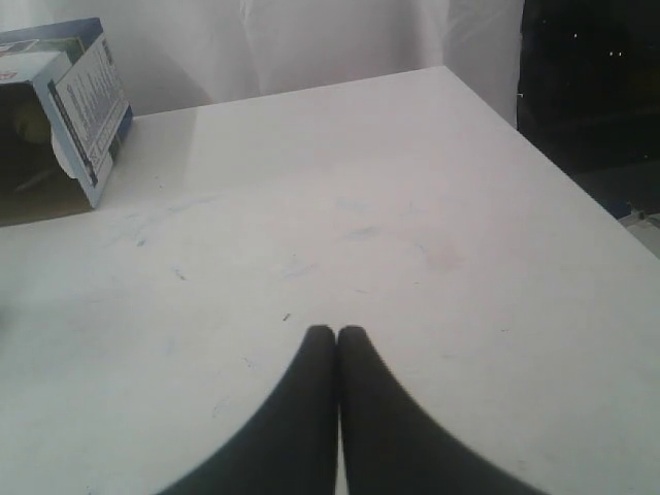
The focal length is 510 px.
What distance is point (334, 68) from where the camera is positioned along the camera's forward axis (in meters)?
0.74

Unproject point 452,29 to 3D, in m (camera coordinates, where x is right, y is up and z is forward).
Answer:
(0.179, 0.288, 0.740)

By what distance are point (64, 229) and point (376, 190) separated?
287 mm

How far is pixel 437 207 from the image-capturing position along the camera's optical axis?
44.5 cm

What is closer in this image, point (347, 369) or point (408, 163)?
point (347, 369)

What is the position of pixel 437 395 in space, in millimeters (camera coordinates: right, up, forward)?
(62, -94, 289)

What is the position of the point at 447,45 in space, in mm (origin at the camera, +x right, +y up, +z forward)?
(174, 269, 751)

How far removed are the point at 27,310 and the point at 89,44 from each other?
32.1 cm

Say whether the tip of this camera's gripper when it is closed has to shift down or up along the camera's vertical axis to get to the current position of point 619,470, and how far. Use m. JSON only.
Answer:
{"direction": "down", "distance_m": 0.085}

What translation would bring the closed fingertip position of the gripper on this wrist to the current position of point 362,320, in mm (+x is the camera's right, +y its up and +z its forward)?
(23, -29, 221)

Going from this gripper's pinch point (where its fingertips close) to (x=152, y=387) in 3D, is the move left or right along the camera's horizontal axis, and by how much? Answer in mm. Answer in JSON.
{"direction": "left", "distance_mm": 106}

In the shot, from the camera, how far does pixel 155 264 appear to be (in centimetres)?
40.9

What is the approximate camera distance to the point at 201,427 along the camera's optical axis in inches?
11.17

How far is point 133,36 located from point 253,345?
530mm

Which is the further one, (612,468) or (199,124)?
(199,124)

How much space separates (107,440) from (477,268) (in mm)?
265

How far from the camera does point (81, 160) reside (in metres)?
0.49

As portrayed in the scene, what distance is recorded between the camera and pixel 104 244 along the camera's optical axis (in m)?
0.44

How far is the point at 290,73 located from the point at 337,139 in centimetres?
21.6

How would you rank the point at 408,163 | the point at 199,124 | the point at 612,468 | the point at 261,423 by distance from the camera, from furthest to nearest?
the point at 199,124 > the point at 408,163 > the point at 612,468 > the point at 261,423

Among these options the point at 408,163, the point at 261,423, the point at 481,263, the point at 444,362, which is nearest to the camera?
the point at 261,423

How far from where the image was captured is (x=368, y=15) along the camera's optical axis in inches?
28.15

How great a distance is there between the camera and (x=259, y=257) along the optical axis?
16.00 inches

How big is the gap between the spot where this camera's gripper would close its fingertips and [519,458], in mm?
185

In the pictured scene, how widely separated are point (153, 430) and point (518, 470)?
0.632 feet

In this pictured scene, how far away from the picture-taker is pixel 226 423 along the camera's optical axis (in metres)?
0.28

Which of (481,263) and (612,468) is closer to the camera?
(612,468)
